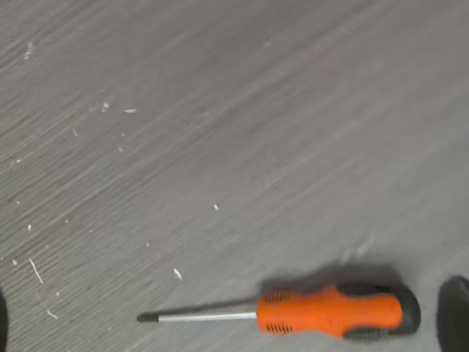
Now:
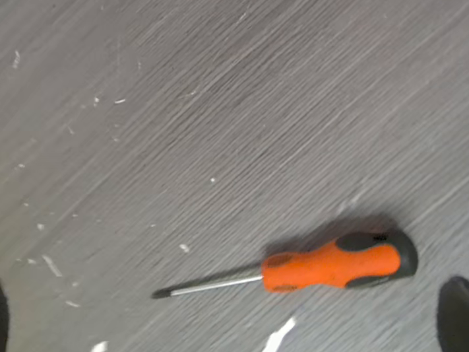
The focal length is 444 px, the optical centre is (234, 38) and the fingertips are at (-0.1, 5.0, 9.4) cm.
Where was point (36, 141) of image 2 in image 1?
[38, 138]
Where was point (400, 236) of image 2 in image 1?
[404, 291]
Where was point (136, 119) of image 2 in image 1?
[144, 132]
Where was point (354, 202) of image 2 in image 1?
[359, 252]
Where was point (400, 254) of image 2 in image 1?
[402, 309]
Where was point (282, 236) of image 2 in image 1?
[281, 275]
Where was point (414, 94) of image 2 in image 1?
[433, 151]
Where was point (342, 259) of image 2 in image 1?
[342, 304]
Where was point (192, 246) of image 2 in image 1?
[185, 272]
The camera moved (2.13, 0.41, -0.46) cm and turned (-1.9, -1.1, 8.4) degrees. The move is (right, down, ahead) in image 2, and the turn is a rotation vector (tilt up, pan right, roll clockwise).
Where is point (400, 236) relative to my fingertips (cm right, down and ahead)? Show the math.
Match in image 1: (404, 291)
Lens distortion: small
Without the rotation = (404, 291) rotated by (1.9, 1.1, -8.4) degrees = (445, 246)
Parallax in x = 445 - 400 = 45 px
Pixels from centre = 445 - 234 = 211 px
Depth = (focal length * move right - pixels from centre * move ahead) / parallax = (444 * 2.13 - 211 * (-0.46)) / 45 = (945.72 - (-97.06)) / 45 = 1042.78 / 45 = 23.2 cm
Right of the camera: about 8.7 cm
Down from the camera: about 9.7 cm
Offset = (right, down, depth) - fingertips = (8.7, 9.7, 23.2) - (-0.1, 5.0, 9.4) = (8.8, 4.7, 13.8) cm
Is that point where the fingertips would close? no
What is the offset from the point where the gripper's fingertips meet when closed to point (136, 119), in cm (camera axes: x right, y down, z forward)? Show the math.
Match in image 1: (144, 132)
Lens distortion: small
Without the rotation = (144, 132) rotated by (1.9, 1.1, -8.4) degrees = (167, 128)
Parallax in x = 167 - 136 = 31 px
Pixels from centre = 167 - 234 = -67 px
Depth = (focal length * move right - pixels from centre * move ahead) / parallax = (444 * 2.13 - (-67) * (-0.46)) / 31 = (945.72 - 30.82) / 31 = 914.9 / 31 = 29.5 cm
Right of the camera: about -6.5 cm
Down from the camera: about 5.1 cm
Offset = (right, down, depth) - fingertips = (-6.5, 5.1, 29.5) - (-0.1, 5.0, 9.4) = (-6.4, 0.1, 20.1) cm
Is that point where the fingertips would close? no
